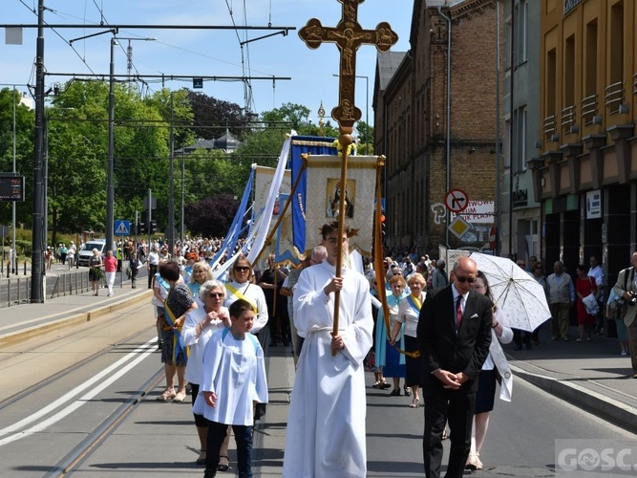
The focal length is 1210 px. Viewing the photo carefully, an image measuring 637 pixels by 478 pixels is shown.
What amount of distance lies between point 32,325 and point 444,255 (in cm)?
1012

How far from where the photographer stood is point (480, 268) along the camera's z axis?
1198cm

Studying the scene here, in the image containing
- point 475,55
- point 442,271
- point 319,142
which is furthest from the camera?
point 475,55

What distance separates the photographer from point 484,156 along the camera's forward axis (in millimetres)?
51508

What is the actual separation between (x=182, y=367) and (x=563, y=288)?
12619 mm

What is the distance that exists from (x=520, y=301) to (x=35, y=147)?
849 inches

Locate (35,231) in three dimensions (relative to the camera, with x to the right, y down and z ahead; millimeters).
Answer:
(-7481, -190, 32054)

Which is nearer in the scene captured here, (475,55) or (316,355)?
(316,355)

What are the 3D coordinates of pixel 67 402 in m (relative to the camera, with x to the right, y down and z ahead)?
(-2.96, 1.93, 14.29)

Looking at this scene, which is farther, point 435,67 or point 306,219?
point 435,67

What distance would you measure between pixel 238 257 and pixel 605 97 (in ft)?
53.8

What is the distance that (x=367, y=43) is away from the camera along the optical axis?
898 cm

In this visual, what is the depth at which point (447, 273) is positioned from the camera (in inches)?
1112

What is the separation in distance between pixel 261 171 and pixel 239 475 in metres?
9.77

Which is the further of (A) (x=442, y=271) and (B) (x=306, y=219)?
(A) (x=442, y=271)

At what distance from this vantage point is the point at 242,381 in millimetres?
8812

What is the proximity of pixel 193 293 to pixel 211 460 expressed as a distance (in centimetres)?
495

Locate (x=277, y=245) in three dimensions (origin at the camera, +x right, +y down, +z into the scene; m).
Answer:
(-0.58, 0.09, 17.12)

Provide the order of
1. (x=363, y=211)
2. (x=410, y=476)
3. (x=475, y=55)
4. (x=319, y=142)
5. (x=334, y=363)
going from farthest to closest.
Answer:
1. (x=475, y=55)
2. (x=319, y=142)
3. (x=363, y=211)
4. (x=410, y=476)
5. (x=334, y=363)

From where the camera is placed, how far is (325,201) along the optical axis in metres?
13.2

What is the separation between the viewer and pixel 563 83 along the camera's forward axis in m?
30.9

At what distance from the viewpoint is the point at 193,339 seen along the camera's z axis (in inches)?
389

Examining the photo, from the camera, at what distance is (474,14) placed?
51945 mm
